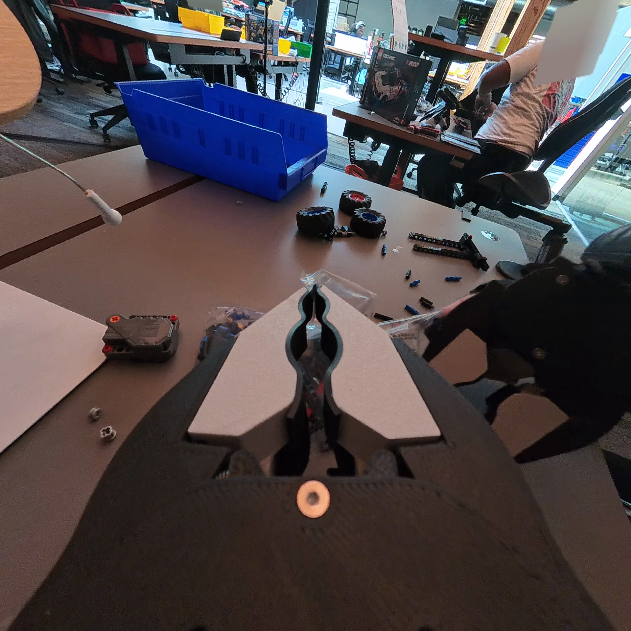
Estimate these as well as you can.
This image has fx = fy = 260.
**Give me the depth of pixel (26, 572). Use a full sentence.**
Relative to the camera, pixel (26, 572) sits at a depth of 5.2 in.

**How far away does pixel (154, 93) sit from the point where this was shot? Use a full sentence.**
The picture puts pixel (154, 93) at a depth of 18.2 in.

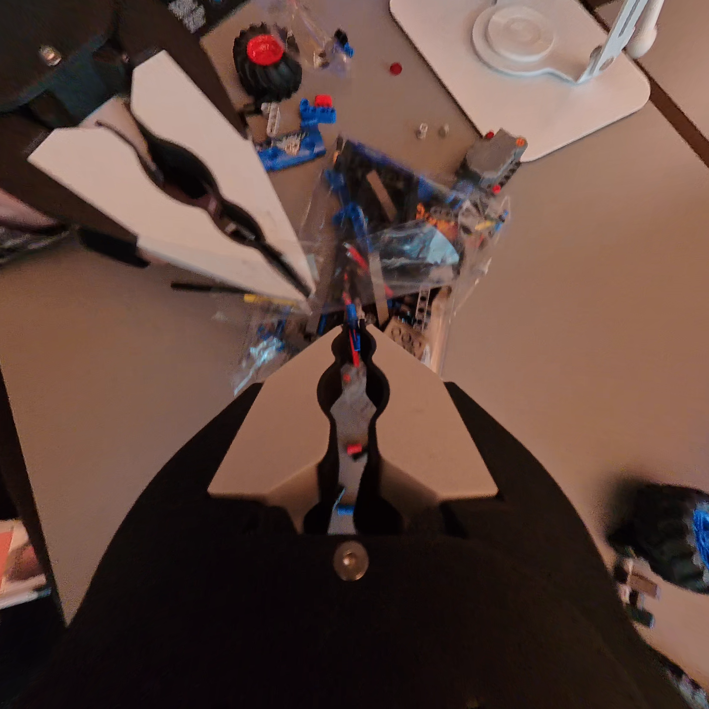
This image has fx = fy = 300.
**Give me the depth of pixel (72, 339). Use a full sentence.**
Relative to the camera, pixel (72, 339) sits at a depth of 8.6 in.

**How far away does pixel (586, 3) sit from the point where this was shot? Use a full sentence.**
The picture puts pixel (586, 3) at a depth of 11.6 in.

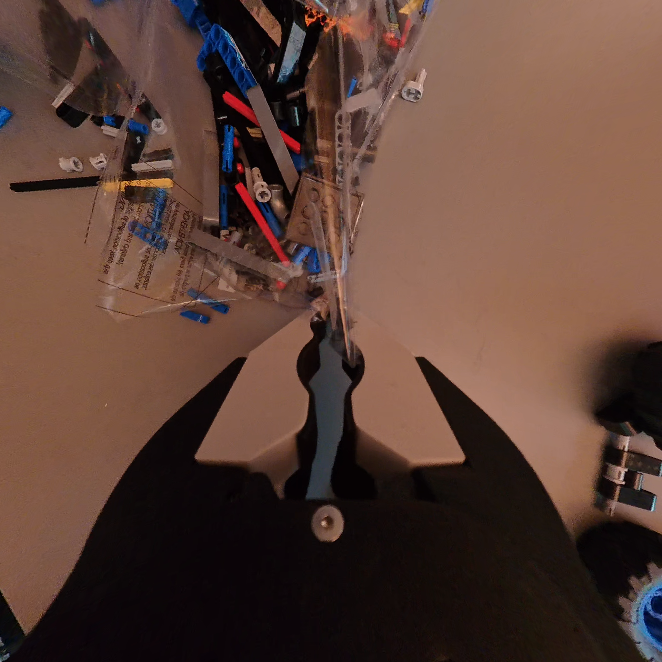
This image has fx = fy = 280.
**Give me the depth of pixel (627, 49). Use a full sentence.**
Relative to the camera, pixel (627, 49) sits at a depth of 6.0 in.

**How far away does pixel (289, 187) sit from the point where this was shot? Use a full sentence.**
The picture puts pixel (289, 187) at a depth of 5.9 in.

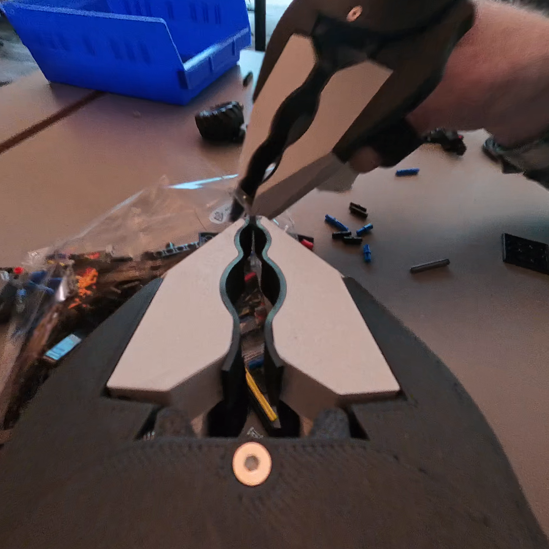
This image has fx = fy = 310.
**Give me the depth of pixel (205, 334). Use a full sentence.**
Relative to the camera, pixel (205, 334) sits at a depth of 3.0 in.

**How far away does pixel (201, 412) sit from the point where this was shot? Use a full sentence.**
The picture puts pixel (201, 412) at a depth of 2.9 in.

